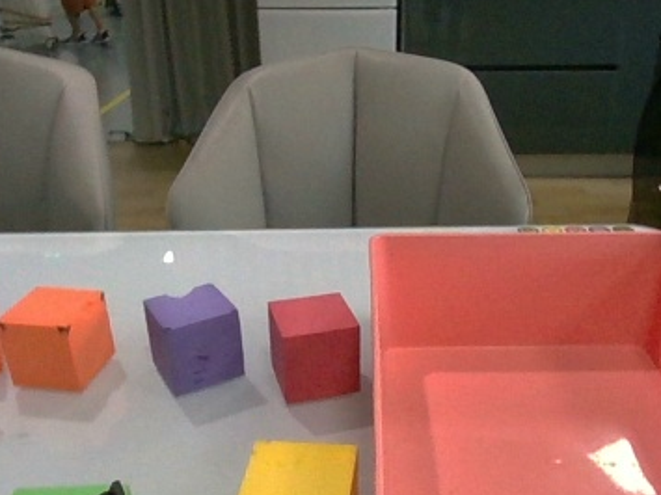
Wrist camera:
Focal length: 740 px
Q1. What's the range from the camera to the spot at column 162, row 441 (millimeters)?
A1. 525 millimeters

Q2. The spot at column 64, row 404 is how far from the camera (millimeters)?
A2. 569 millimeters

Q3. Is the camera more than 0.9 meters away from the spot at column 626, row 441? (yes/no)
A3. no

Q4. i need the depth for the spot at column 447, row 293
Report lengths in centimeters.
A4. 61.2 centimeters

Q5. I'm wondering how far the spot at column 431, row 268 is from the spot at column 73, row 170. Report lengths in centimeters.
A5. 63.3 centimeters

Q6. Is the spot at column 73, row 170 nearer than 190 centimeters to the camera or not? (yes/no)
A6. yes

